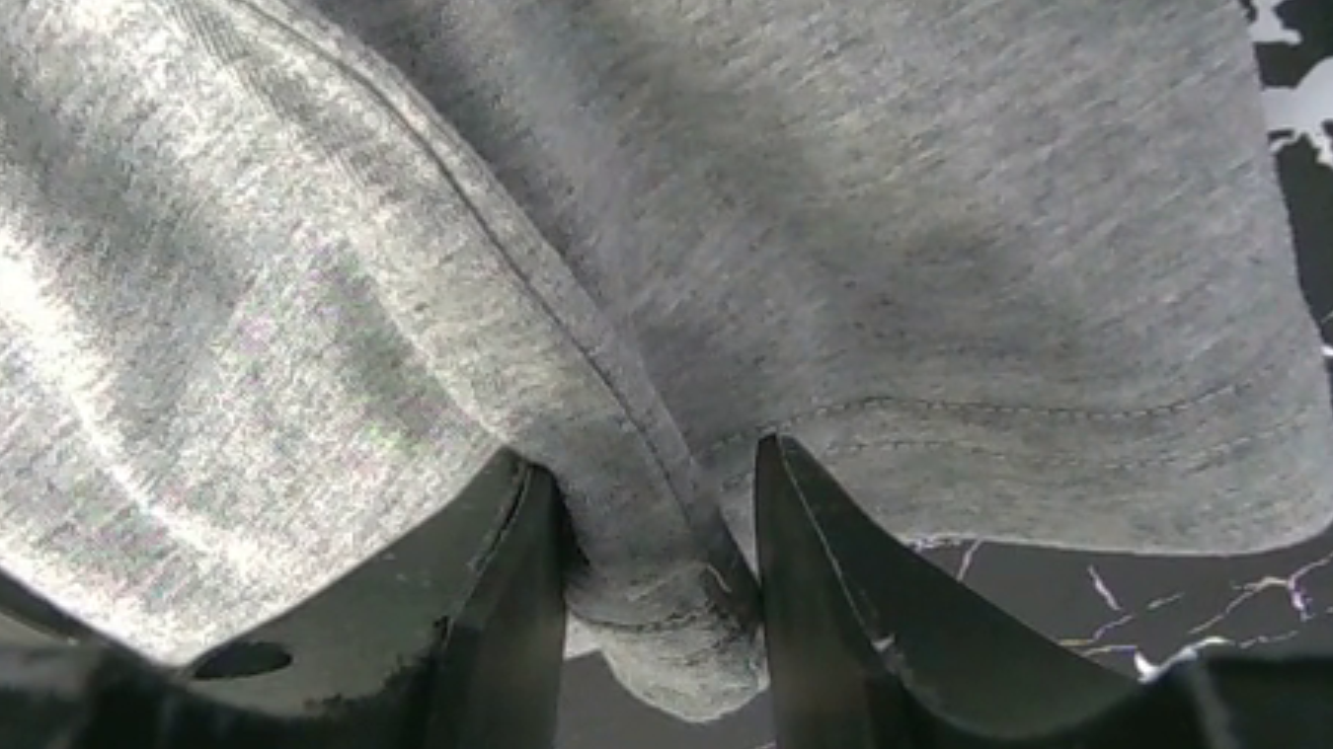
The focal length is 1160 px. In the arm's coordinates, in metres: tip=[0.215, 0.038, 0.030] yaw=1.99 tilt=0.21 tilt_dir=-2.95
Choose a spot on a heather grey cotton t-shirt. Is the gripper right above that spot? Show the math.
Heather grey cotton t-shirt: pixel (327, 39)
Spot straight below the gripper: (658, 453)
Error right in the image ≈ -0.033 m
Error up in the image ≈ 0.055 m
Image right, in the arm's axes = (cos(yaw), sin(yaw)) = (cos(1.99), sin(1.99)) = (-0.407, 0.913)
Image up, in the arm's axes = (-sin(yaw), cos(yaw)) = (-0.913, -0.407)
Move = error right * image right + error up * image up = -0.033 * (-0.407, 0.913) + 0.055 * (-0.913, -0.407) = (-0.037, -0.053) m
Goal = tip + move = (0.215, 0.038) + (-0.037, -0.053) = (0.178, -0.015) m
Length of the move = sqrt((-0.037)^2 + (-0.053)^2) = 0.065 m
Lined up (within 0.02 m)? 0.065 >= 0.02, so no
